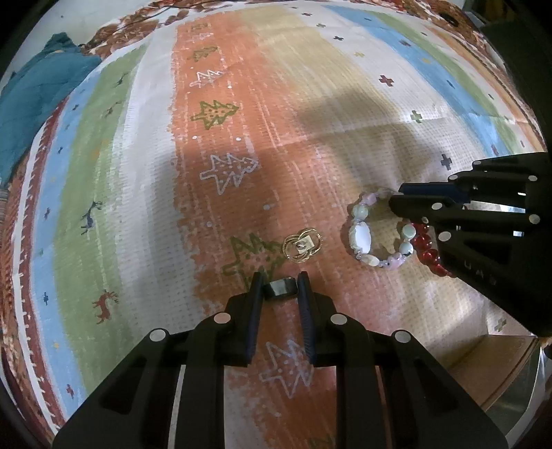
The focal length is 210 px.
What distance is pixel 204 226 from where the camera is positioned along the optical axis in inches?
5.21

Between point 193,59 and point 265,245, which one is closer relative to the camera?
point 265,245

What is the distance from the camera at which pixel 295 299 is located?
0.389 ft

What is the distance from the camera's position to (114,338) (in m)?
0.11

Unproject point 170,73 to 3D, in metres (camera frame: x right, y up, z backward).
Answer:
(-0.136, 0.192, -0.185)

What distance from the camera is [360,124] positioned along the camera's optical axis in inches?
6.19

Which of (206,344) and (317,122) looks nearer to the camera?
(206,344)

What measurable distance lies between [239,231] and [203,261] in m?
0.03

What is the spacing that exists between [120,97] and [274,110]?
22.3cm

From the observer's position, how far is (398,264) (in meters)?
0.12

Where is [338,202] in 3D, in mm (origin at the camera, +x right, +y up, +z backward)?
(39, 17, -138)

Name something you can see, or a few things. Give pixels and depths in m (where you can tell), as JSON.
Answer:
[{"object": "teal cloth", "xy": [35, 104]}, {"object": "dark metal ring", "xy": [280, 288]}, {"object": "gold looped brooch", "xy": [303, 245], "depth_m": 0.129}, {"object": "striped rug", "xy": [221, 114], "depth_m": 0.161}]

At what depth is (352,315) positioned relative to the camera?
11.6 centimetres

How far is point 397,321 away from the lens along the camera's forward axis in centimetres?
11.5

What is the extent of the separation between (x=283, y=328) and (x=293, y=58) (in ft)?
0.86

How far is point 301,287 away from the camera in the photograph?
10.3 cm

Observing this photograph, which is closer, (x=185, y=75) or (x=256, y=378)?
(x=256, y=378)

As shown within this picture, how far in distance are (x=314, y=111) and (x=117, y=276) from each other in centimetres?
20.9
